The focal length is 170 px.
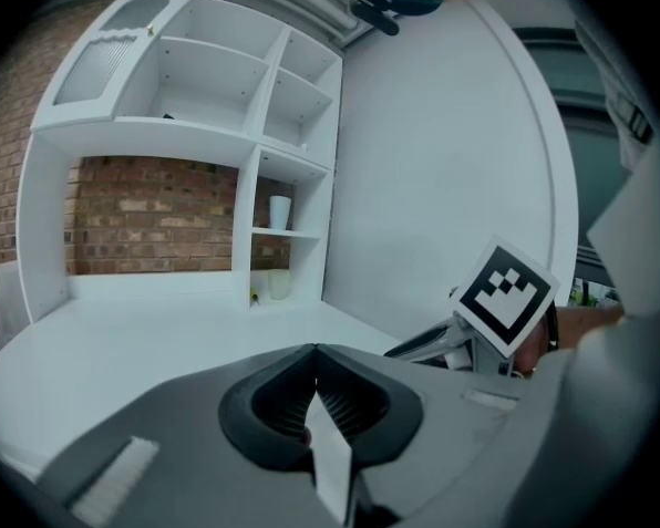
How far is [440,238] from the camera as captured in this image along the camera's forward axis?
0.644 m

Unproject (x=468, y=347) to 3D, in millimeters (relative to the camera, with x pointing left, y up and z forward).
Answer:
(-116, -68, 108)

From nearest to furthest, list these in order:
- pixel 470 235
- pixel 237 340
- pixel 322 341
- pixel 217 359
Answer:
pixel 217 359 → pixel 237 340 → pixel 322 341 → pixel 470 235

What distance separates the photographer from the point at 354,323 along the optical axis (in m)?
0.500

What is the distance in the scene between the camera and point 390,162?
0.773 metres

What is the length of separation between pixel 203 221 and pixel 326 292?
0.841m

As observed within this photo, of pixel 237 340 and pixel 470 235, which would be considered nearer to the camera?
pixel 237 340

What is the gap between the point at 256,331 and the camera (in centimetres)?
37.9

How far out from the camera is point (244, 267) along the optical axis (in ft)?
1.491

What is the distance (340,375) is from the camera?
0.080 meters

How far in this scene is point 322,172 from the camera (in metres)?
0.575

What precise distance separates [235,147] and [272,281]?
0.461 metres

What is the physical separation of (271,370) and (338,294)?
3.290 feet

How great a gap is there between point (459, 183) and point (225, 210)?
39.53 inches

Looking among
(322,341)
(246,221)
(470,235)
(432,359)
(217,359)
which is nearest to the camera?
(432,359)

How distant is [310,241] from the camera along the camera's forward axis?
66.9 centimetres

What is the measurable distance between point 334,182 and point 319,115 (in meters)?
0.463

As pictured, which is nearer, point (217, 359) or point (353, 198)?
point (217, 359)

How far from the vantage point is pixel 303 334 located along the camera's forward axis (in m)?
0.401

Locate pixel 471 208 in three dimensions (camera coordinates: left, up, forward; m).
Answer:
(-0.568, 0.222, 0.547)

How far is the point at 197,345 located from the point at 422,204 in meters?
0.925

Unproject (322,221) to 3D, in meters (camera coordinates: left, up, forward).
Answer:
(0.026, 0.159, 0.618)

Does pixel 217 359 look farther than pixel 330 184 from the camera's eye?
No
